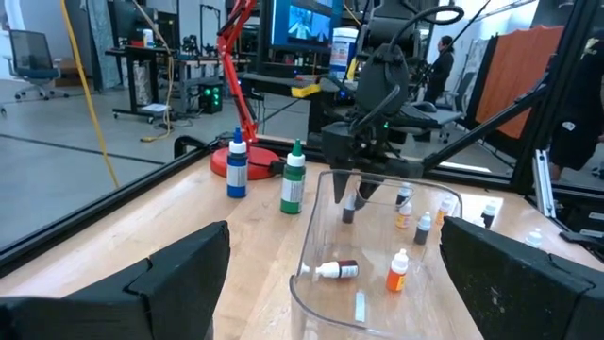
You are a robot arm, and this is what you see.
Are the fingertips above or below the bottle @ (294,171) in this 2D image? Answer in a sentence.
In the 2D image, the fingertips are below the bottle @ (294,171).
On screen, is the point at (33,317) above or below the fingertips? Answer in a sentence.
The point at (33,317) appears below the fingertips in the shot.
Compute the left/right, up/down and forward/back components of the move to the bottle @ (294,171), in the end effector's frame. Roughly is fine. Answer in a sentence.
The gripper should go 26 mm to the left, 100 mm down and 341 mm forward.
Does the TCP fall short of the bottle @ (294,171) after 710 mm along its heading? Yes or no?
No.
